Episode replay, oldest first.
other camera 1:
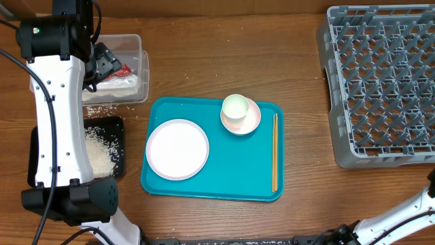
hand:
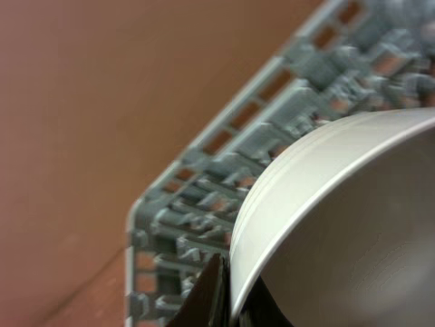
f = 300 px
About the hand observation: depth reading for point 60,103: 0.40 m
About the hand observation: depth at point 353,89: 0.33 m
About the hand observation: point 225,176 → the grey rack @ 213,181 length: 0.02 m
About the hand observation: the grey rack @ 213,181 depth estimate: 0.45 m
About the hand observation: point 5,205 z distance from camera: 0.51 m
